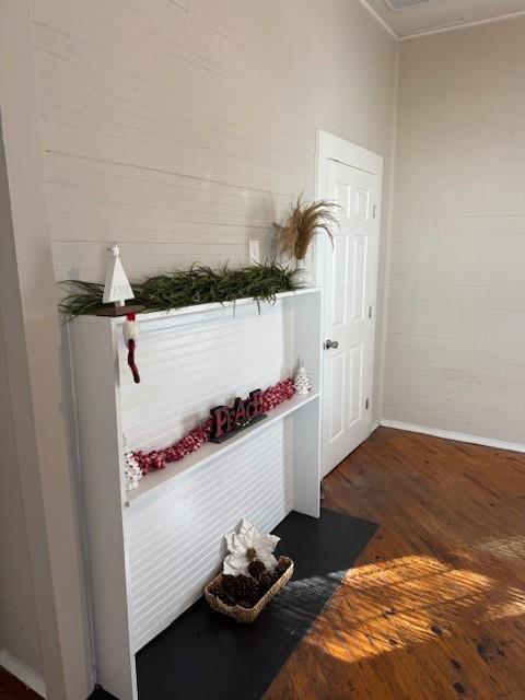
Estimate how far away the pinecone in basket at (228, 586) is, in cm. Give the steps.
Endpoints: (228, 574), (228, 597)
Physical size ≈ 9.7 cm
Apparent size = 597 - 574 = 23 px
Focal length ≈ 470 px
Distance from the camera = focal length * physical size / apparent size = 470 * 9.7 / 23 = 198.2 cm
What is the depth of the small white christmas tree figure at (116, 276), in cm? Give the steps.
Endpoints: (117, 244), (110, 304)
Physical size ≈ 17.0 cm
Apparent size = sqrt((117 - 110)^2 + (304 - 244)^2) = 60 px
Distance from the camera = focal length * physical size / apparent size = 470 * 17.0 / 60 = 133.2 cm
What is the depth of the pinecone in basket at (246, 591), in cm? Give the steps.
Endpoints: (247, 576), (247, 607)
Physical size ≈ 12.7 cm
Apparent size = 607 - 576 = 31 px
Distance from the camera = focal length * physical size / apparent size = 470 * 12.7 / 31 = 192.5 cm
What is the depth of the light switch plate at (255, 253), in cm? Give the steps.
Endpoints: (254, 239), (254, 264)
Physical size ≈ 11.6 cm
Apparent size = 264 - 239 = 25 px
Distance from the camera = focal length * physical size / apparent size = 470 * 11.6 / 25 = 218.1 cm
